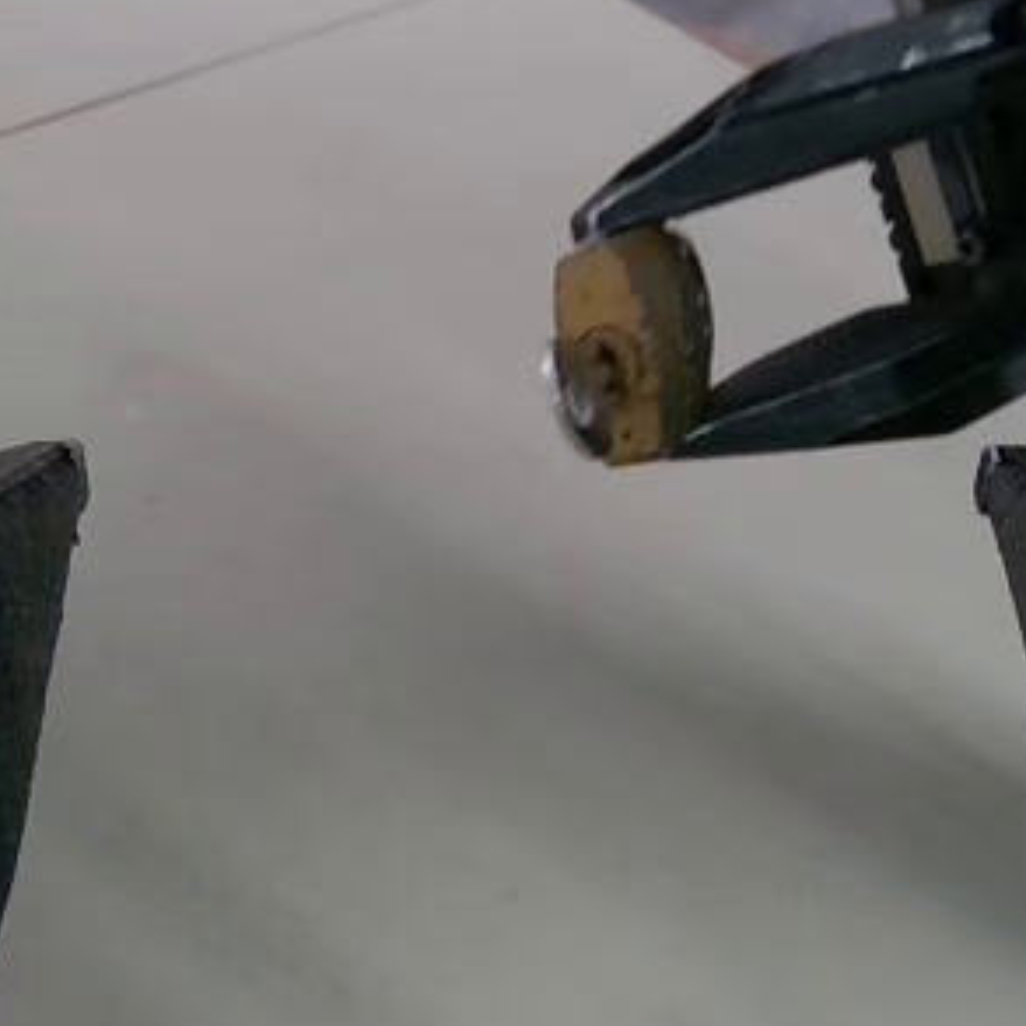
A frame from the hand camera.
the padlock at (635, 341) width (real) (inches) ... 0.8
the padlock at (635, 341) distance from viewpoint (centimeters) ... 16.6
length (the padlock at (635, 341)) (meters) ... 0.029
